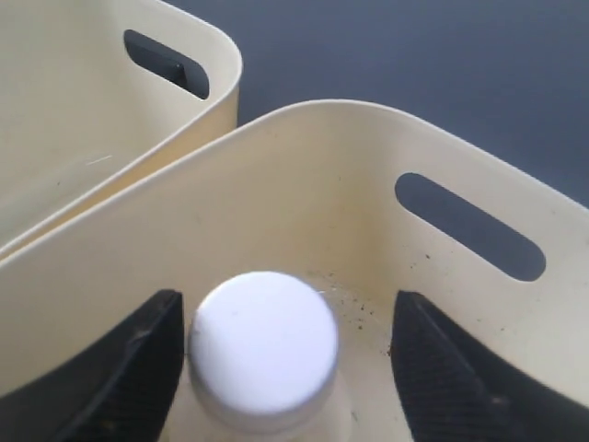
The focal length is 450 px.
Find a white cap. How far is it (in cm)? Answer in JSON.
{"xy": [262, 345], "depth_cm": 11.9}
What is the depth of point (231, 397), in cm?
10.8
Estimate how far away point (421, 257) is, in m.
0.260
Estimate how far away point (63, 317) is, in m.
0.179
